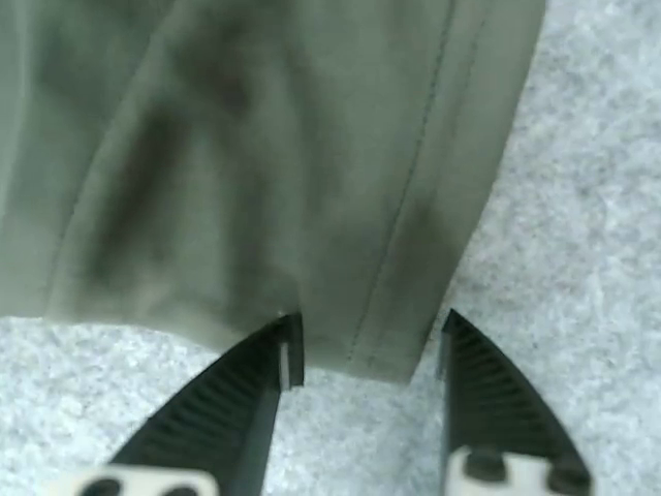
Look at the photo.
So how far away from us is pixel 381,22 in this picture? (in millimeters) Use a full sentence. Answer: Seen from the camera, pixel 381,22 lies at a depth of 101 mm.
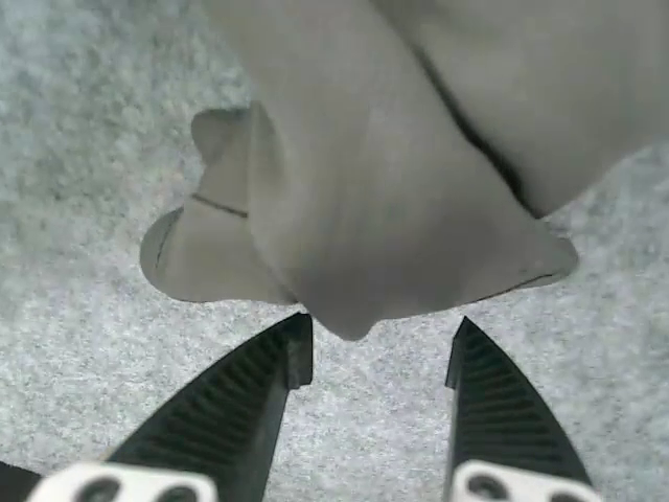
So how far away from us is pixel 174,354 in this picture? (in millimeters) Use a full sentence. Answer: Seen from the camera, pixel 174,354 lies at a depth of 189 mm.
